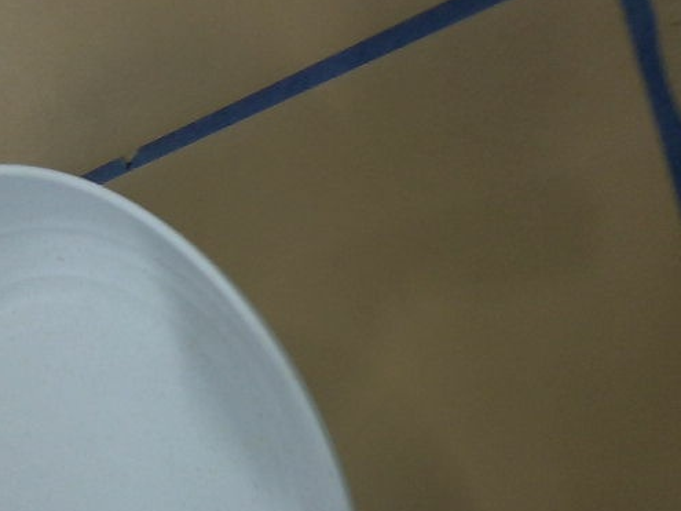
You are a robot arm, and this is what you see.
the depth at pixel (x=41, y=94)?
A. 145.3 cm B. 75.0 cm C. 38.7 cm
C.
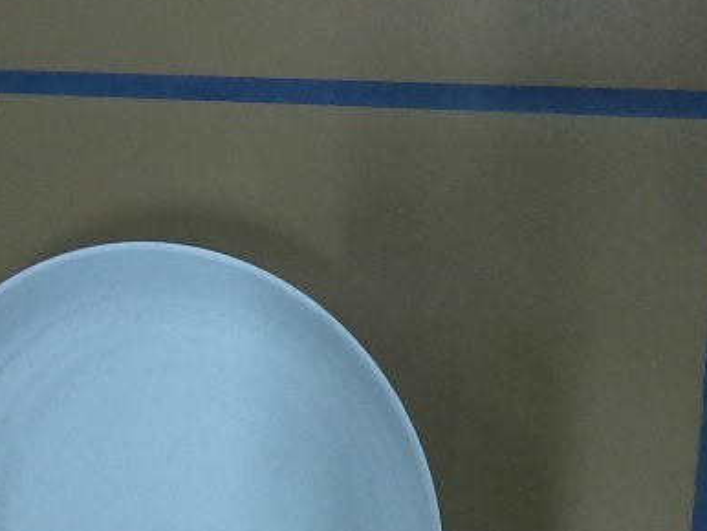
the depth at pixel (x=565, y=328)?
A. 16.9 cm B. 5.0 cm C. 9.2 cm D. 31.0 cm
D.
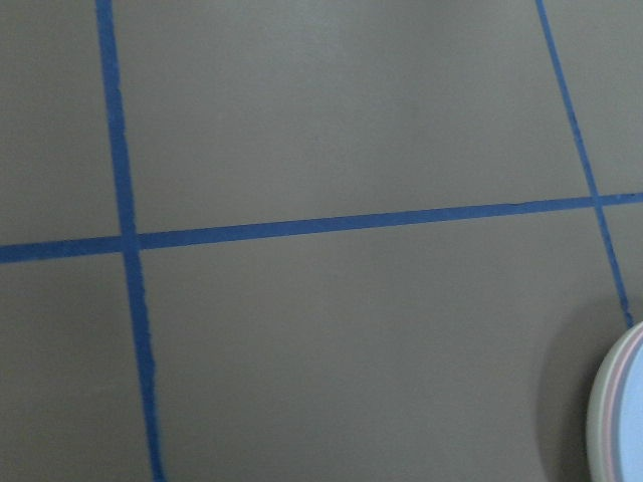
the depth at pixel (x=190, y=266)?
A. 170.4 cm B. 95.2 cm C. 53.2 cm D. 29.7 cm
D.
